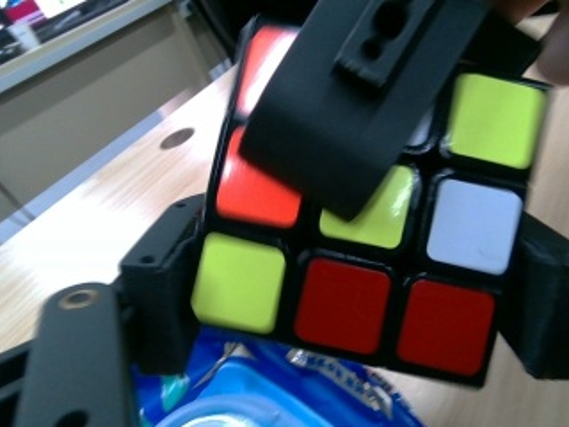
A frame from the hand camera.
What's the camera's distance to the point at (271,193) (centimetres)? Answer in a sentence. It's 7.3 cm away.
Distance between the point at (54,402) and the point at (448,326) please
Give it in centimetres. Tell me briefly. Looks like 6.4 cm.
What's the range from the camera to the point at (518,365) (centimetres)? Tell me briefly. Looks like 16.0 cm.
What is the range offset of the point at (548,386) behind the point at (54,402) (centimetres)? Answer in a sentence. The gap is 10.0 cm.
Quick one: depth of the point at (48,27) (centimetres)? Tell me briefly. Approximately 158.9 cm.
